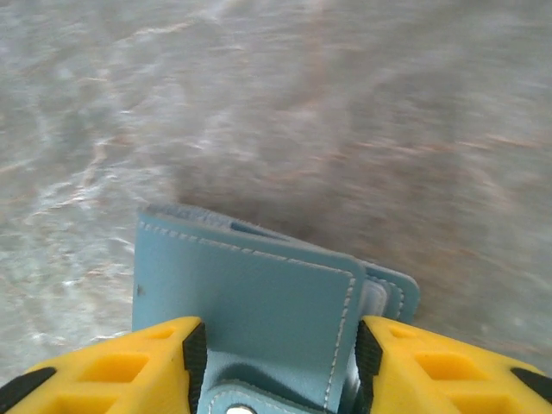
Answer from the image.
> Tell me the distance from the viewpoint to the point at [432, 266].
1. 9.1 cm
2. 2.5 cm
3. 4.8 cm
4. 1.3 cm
1
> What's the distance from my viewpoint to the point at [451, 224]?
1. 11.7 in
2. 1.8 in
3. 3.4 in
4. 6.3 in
3
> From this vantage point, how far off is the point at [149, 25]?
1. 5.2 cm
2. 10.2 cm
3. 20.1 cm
2
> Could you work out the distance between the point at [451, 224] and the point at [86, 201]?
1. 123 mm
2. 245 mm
1
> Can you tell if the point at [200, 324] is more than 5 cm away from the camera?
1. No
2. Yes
2
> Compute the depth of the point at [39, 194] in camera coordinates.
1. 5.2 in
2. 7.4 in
1
